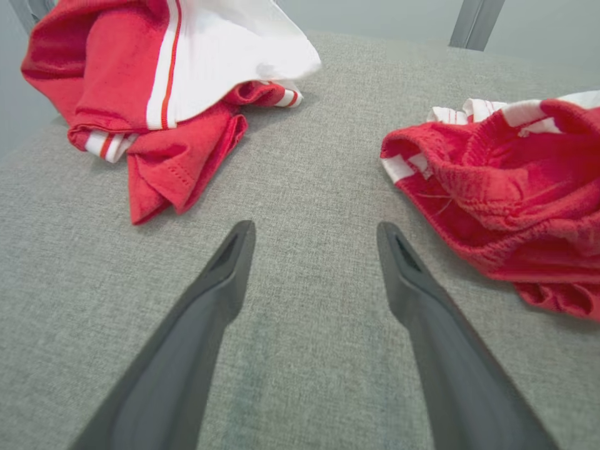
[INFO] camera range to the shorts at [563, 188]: 11.8 cm
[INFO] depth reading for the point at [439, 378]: 6.3 cm
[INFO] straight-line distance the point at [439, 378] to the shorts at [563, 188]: 10.6 cm
